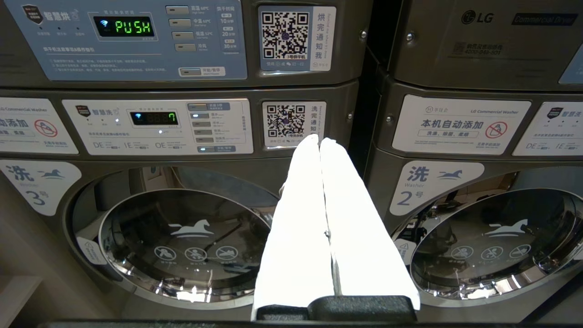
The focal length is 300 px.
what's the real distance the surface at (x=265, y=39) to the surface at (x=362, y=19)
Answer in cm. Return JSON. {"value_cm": 13.5}
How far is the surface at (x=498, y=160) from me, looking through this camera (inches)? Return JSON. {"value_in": 21.0}
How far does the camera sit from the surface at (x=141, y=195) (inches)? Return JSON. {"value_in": 24.3}
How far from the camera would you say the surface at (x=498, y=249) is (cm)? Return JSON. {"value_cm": 73.8}
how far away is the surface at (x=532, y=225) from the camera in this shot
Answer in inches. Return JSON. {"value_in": 27.0}
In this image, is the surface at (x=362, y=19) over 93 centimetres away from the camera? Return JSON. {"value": false}
